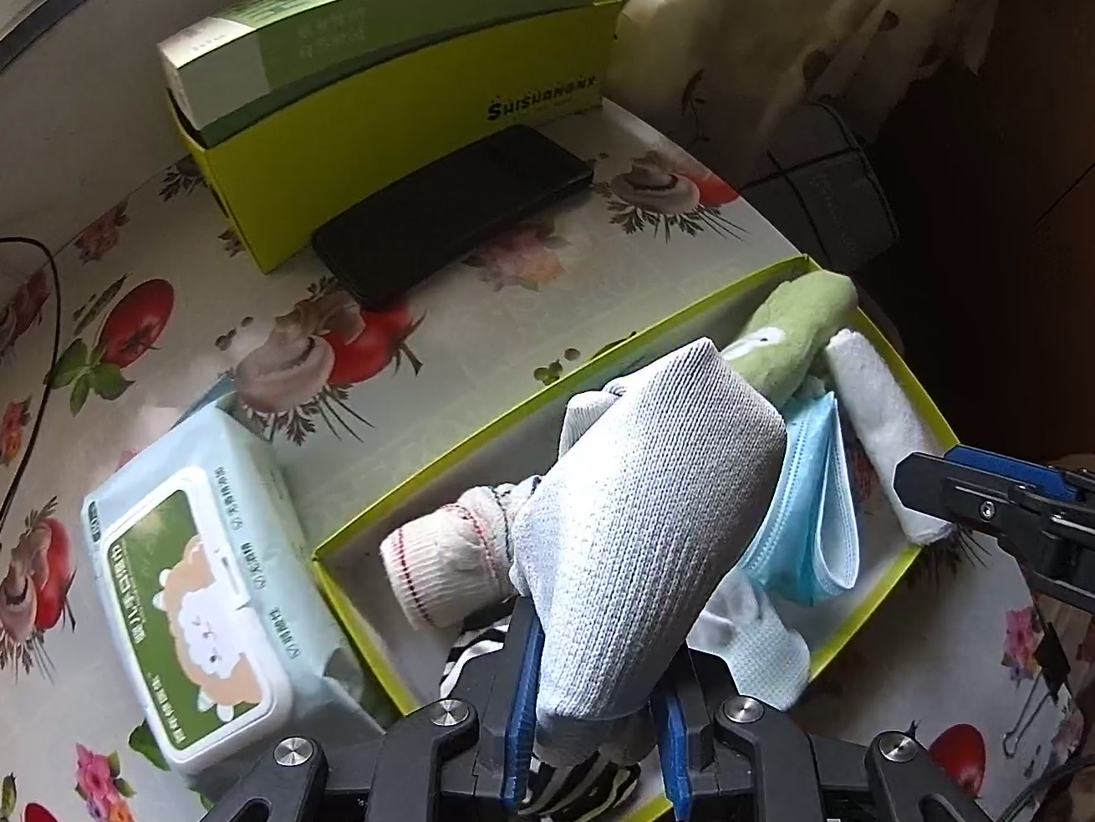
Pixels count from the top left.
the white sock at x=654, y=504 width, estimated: 4 centimetres
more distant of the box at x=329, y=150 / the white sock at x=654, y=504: the box
